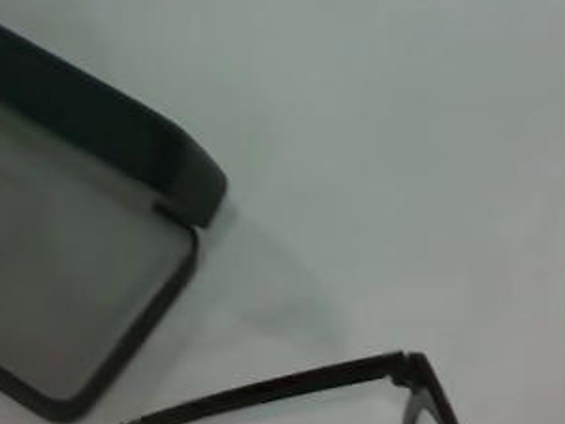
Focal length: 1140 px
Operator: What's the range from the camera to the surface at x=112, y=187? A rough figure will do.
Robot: 330 mm from the camera.
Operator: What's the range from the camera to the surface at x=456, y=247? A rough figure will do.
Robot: 345 mm from the camera.
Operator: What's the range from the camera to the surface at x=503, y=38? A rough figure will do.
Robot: 387 mm from the camera.
